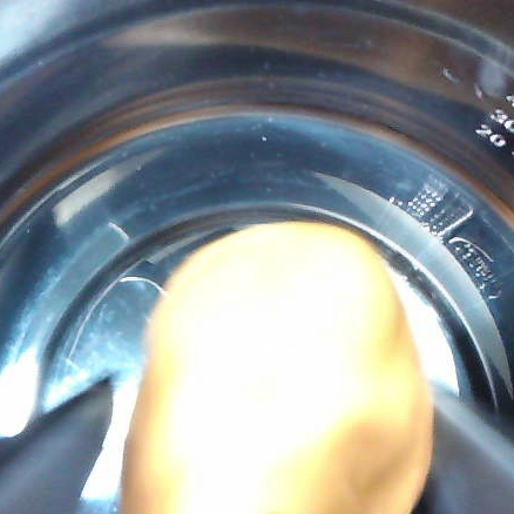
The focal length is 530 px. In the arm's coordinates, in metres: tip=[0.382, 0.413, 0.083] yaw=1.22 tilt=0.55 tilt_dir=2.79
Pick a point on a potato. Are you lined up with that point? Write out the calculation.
Potato: at (276, 405)
Going straight down, the gripper lands at: (267, 382)
Offset right in the image ~ 0.000 m
Offset up in the image ~ -0.003 m
Image right, in the arm's axes = (cos(yaw), sin(yaw)) = (cos(1.22), sin(1.22)) = (0.344, 0.939)
Image up, in the arm's axes = (-sin(yaw), cos(yaw)) = (-0.939, 0.344)
Move = offset right * image right + offset up * image up = 0.000 * (0.344, 0.939) + (-0.003) * (-0.939, 0.344) = (0.003, -0.001) m
New position = tip + move = (0.382, 0.413) + (0.003, -0.001) = (0.385, 0.412) m
Distance to move = sqrt(0.003**2 + (-0.001)**2) = 0.003 m
Lined up (within 0.02 m)? 0.003 < 0.02, so yes
